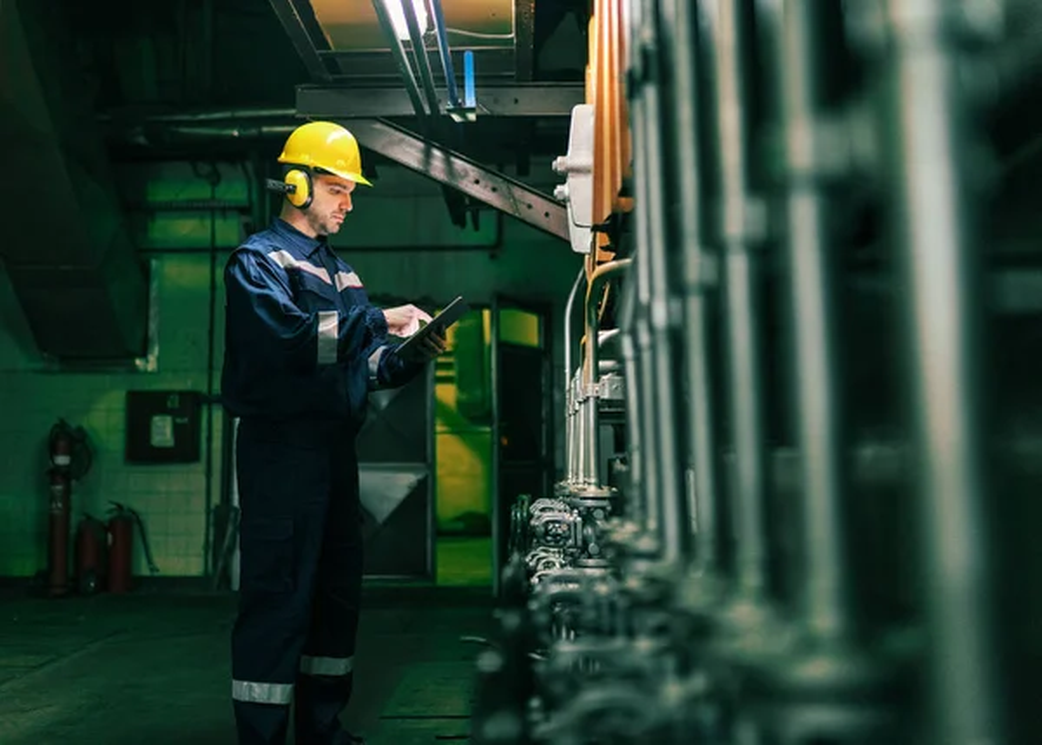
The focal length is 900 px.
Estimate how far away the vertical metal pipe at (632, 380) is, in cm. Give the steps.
Edges: (627, 273), (635, 518)
Physical size ≈ 29.5 cm
Apparent size = √((635 − 627)² + (518 − 273)²) = 245 px
Depth = focal length × physical size ÷ apparent size = 900 × 29.5 ÷ 245 = 108.4 cm
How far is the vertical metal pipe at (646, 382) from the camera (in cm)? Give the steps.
Edges: (639, 267), (654, 529)
Physical size ≈ 28.8 cm
Apparent size = √((654 − 639)² + (529 − 267)²) = 262 px
Depth = focal length × physical size ÷ apparent size = 900 × 28.8 ÷ 262 = 98.9 cm
